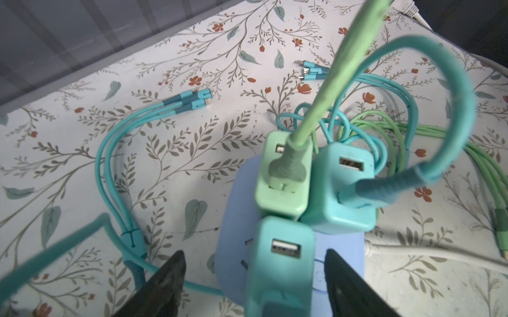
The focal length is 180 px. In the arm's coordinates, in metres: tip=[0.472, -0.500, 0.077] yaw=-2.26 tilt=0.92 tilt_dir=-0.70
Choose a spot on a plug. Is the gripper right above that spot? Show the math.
Plug: at (281, 263)
Where the gripper would land: (252, 261)
Gap right in the image ~ 0.011 m
Gap up in the image ~ 0.000 m
Image right, in the arm's axes = (cos(yaw), sin(yaw)) = (cos(-2.26), sin(-2.26)) = (-0.636, -0.772)
Image up, in the arm's axes = (-sin(yaw), cos(yaw)) = (0.772, -0.636)
Move = gap right * image right + gap up * image up = 0.011 * (-0.636, -0.772) + 0.000 * (0.772, -0.636) = (-0.007, -0.008) m
Target = tip + move = (0.472, -0.500) + (-0.007, -0.008) = (0.465, -0.508) m
Distance to move = sqrt((-0.007)**2 + (-0.008)**2) = 0.011 m
Lined up (within 0.02 m)? 0.011 < 0.02, so yes
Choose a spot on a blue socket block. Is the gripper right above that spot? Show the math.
Blue socket block: at (343, 164)
Where the gripper would land: (252, 261)
Gap right in the image ~ 0.047 m
Gap up in the image ~ 0.043 m
Image right, in the arm's axes = (cos(yaw), sin(yaw)) = (cos(-2.26), sin(-2.26)) = (-0.636, -0.772)
Image up, in the arm's axes = (-sin(yaw), cos(yaw)) = (0.772, -0.636)
Move = gap right * image right + gap up * image up = 0.047 * (-0.636, -0.772) + 0.043 * (0.772, -0.636) = (0.003, -0.064) m
Target = tip + move = (0.472, -0.500) + (0.003, -0.064) = (0.475, -0.564) m
Distance to move = sqrt(0.003**2 + (-0.064)**2) = 0.064 m
Lined up (within 0.02 m)? 0.064 >= 0.02, so no
